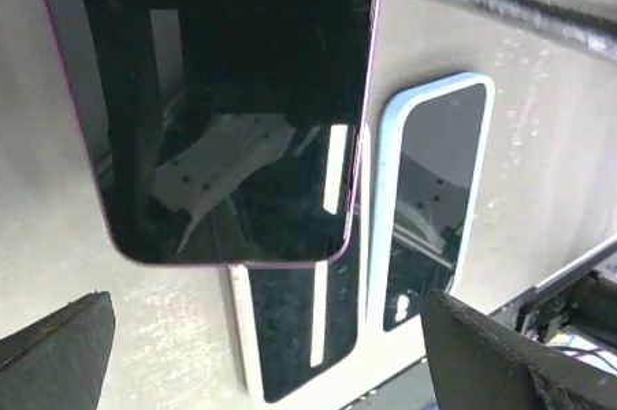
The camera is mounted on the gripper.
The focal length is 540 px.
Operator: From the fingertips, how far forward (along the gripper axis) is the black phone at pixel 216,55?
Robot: Roughly 0.025 m ahead of the tips.
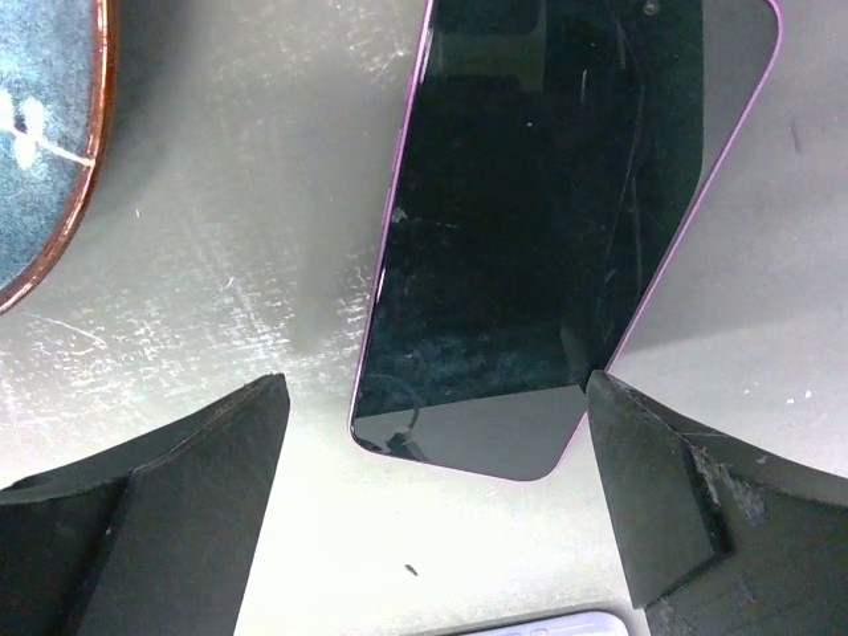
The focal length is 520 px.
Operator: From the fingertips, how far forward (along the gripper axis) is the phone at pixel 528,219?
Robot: Roughly 0.019 m ahead of the tips.
